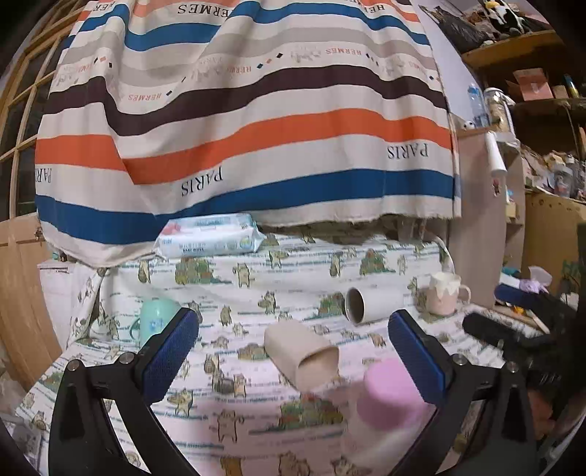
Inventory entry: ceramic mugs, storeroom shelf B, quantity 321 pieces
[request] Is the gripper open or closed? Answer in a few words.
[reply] It is open.
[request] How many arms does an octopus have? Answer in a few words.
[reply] Eight arms
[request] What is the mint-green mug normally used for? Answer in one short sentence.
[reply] It is used for drinking beverages such as tea or coffee.
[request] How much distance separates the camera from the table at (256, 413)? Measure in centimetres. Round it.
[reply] The table at (256, 413) is at a depth of 21 centimetres.
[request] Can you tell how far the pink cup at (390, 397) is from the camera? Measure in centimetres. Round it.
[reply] In camera coordinates, the pink cup at (390, 397) has a depth of 13 centimetres.
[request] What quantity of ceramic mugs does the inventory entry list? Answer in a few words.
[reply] 321 pieces
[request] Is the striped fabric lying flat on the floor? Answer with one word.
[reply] No
